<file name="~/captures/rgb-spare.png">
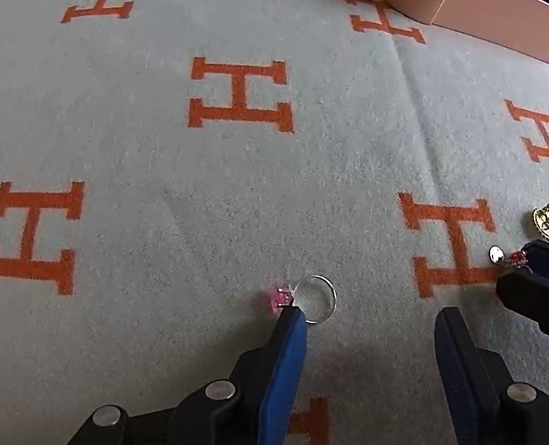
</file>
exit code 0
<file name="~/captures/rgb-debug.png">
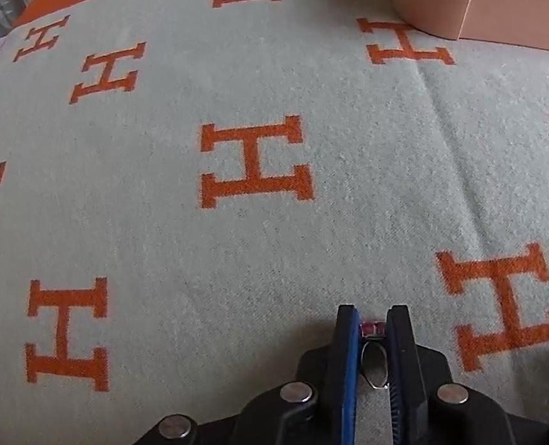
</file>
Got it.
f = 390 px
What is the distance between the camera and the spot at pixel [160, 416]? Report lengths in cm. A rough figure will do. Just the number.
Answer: 12
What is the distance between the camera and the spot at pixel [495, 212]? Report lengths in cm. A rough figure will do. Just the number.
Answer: 14
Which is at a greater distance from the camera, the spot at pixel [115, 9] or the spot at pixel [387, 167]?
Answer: spot at pixel [115, 9]
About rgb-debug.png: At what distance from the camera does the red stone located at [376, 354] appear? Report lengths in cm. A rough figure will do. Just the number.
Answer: 12
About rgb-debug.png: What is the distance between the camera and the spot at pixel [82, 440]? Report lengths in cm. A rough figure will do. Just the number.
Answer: 12
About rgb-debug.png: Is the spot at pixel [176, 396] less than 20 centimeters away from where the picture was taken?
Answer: Yep
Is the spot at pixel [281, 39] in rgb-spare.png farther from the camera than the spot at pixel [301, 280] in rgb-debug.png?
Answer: Yep
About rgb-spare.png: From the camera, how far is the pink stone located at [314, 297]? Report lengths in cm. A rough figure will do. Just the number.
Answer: 13
